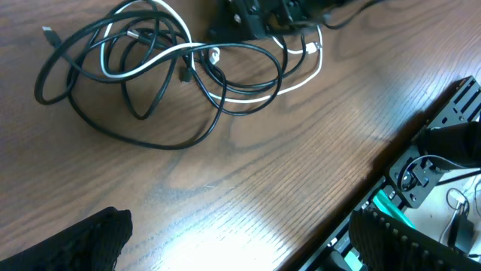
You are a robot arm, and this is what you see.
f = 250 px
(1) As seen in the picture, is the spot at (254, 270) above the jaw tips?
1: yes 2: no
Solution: 2: no
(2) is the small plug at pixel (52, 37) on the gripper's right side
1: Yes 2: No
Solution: 2: No
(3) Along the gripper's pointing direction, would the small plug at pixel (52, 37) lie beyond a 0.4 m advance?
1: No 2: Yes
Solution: 1: No
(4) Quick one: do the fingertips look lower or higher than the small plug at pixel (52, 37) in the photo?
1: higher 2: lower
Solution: 2: lower
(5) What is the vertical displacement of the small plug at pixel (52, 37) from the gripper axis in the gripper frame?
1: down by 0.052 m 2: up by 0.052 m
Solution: 2: up by 0.052 m
